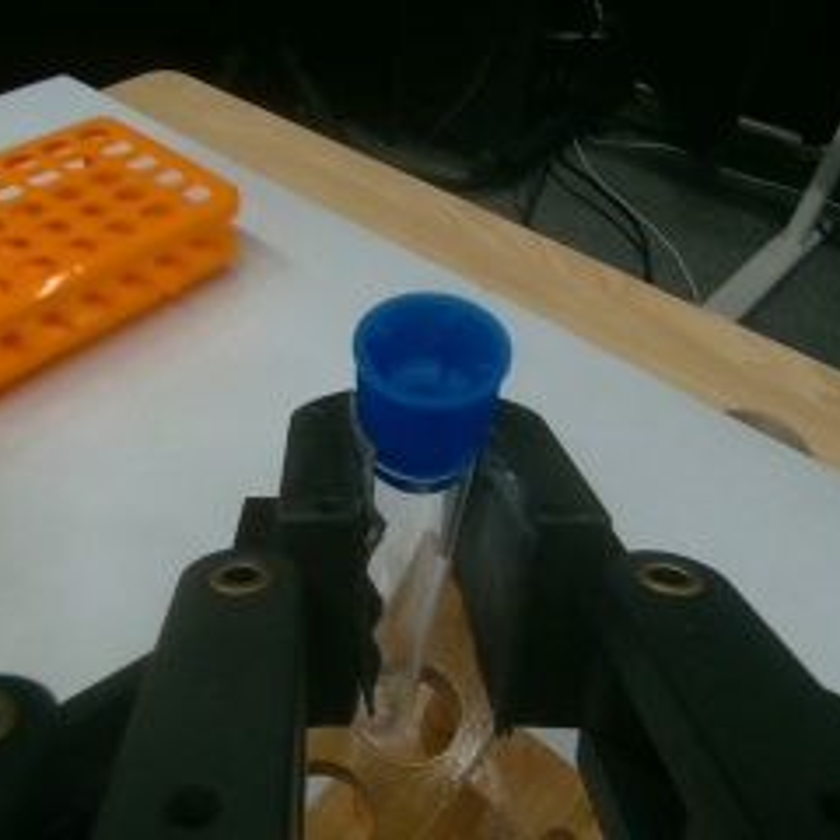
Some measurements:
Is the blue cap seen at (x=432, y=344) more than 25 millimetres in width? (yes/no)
No
